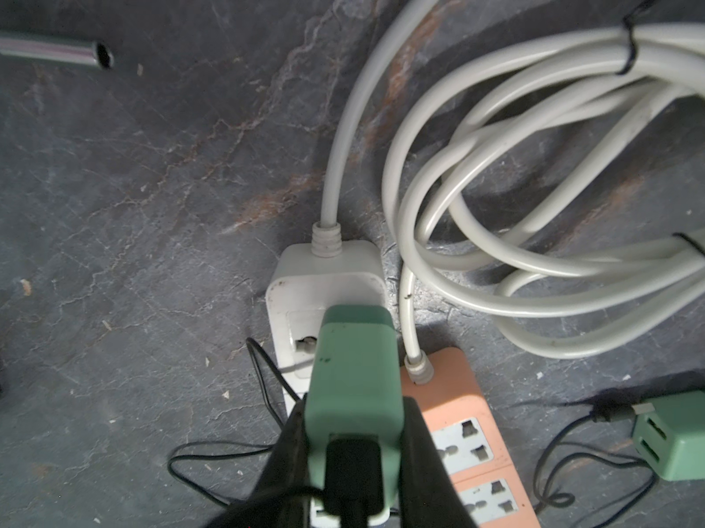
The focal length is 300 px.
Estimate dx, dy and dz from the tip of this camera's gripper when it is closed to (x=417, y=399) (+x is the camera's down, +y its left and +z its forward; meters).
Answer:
(0.015, -0.032, 0.053)

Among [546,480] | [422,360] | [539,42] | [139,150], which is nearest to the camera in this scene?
[539,42]

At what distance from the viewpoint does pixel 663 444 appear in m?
0.17

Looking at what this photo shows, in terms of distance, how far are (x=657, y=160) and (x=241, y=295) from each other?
19.9 cm

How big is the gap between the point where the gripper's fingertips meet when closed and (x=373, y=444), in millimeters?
19

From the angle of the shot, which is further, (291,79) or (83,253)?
(83,253)

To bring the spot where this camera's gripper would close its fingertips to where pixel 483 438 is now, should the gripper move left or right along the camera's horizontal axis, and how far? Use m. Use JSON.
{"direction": "right", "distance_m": 0.066}

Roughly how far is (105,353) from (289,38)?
178mm

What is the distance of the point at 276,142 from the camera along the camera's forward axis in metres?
0.12

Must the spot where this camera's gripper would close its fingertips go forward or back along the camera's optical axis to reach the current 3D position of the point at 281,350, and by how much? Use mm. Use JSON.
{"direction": "forward", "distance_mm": 32}

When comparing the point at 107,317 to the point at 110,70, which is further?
the point at 107,317

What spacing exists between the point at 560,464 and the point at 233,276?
24.2 centimetres

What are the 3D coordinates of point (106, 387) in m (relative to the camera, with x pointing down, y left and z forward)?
(0.067, 0.143, 0.174)

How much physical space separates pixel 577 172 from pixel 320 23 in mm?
111

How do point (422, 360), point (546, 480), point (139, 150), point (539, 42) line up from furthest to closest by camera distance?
1. point (546, 480)
2. point (422, 360)
3. point (139, 150)
4. point (539, 42)

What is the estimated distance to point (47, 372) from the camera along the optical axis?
0.17m

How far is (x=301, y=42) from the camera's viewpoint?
108mm

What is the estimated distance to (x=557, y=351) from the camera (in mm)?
114

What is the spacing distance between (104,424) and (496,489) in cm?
23.7

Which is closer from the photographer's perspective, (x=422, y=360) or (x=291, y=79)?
(x=291, y=79)

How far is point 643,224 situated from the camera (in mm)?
139

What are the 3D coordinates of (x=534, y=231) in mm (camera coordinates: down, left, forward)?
(-13, -76, 123)

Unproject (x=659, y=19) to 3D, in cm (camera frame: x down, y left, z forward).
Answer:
(-8.5, -11.3, 10.6)

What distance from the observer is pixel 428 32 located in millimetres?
107

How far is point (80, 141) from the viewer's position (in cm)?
12.1

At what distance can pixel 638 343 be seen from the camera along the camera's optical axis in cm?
16.8

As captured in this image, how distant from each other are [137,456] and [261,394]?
0.10m
